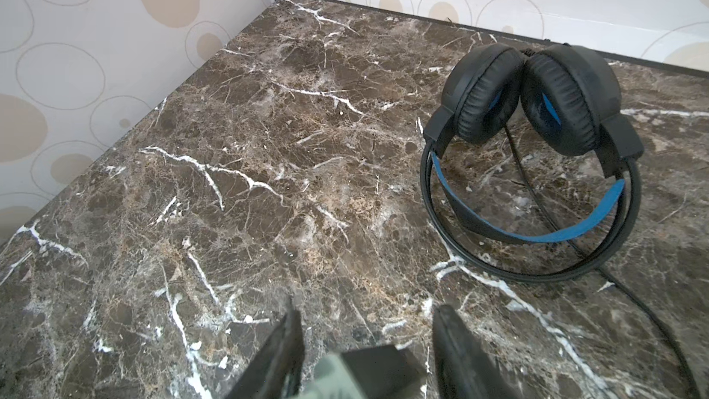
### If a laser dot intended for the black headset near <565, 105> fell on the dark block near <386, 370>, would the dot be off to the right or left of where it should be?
left

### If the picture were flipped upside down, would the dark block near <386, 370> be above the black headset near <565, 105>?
yes

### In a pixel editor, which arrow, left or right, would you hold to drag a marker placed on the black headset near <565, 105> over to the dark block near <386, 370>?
left

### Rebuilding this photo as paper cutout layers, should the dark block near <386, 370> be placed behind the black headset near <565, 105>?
no

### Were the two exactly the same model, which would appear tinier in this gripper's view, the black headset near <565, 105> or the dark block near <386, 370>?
the black headset

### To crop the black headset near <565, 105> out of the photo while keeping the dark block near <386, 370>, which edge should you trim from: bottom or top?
top

